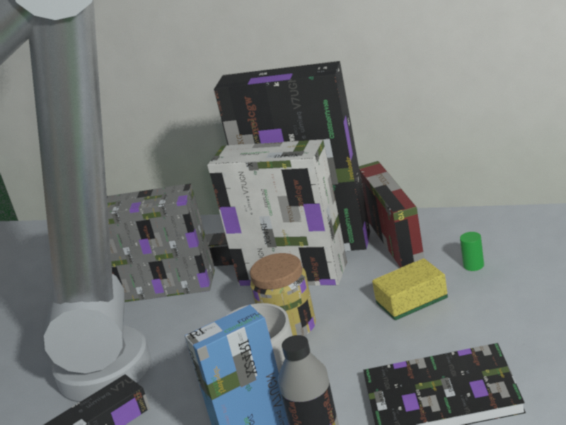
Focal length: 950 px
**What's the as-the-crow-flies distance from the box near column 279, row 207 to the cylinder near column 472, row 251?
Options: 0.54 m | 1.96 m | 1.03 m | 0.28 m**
0.28 m

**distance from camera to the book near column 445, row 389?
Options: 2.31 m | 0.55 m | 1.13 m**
1.13 m

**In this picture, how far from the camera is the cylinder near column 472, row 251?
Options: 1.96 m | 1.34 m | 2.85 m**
1.34 m

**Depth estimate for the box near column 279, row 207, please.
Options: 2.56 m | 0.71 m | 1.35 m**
1.35 m

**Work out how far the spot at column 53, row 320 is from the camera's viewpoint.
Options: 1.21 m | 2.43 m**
1.21 m

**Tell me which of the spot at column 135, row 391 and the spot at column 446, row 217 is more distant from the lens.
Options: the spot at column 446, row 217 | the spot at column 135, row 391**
the spot at column 446, row 217

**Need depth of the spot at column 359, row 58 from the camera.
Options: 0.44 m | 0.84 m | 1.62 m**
1.62 m

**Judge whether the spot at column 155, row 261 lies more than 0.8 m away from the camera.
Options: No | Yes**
Yes

